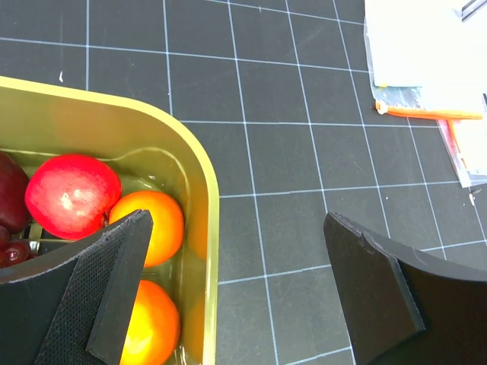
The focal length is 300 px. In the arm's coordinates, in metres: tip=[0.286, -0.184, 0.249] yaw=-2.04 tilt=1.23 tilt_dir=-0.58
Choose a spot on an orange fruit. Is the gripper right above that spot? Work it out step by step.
Orange fruit: pixel (168, 230)
Spot straight below the gripper: (210, 239)
Offset right in the picture: about -0.024 m
Offset up in the picture: about 0.018 m
Picture right, in the arm's axes = (cos(yaw), sin(yaw)) = (cos(-2.04), sin(-2.04)) = (-0.452, -0.892)
Picture up, in the arm's axes = (-sin(yaw), cos(yaw)) = (0.892, -0.452)
Move = offset right * picture right + offset up * picture up = -0.024 * (-0.452, -0.892) + 0.018 * (0.892, -0.452) = (0.027, 0.013) m
Goal = tip + move = (0.286, -0.184) + (0.027, 0.013) = (0.313, -0.171) m
Distance to move = sqrt(0.027^2 + 0.013^2) = 0.030 m
Lined up (within 0.02 m)? 0.030 >= 0.02, so no
